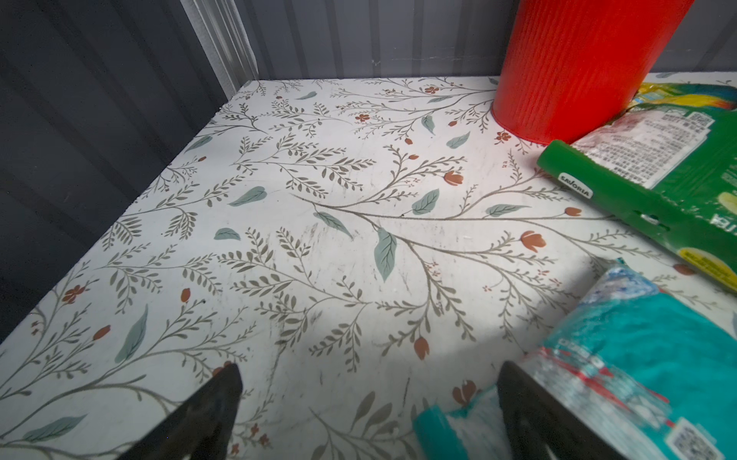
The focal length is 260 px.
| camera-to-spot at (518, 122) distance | 23.4 centimetres |
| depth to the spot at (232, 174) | 24.5 centimetres |
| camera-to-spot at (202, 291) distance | 17.3 centimetres |
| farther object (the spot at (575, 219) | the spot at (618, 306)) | The spot at (575, 219) |
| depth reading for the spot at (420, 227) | 18.8 centimetres |
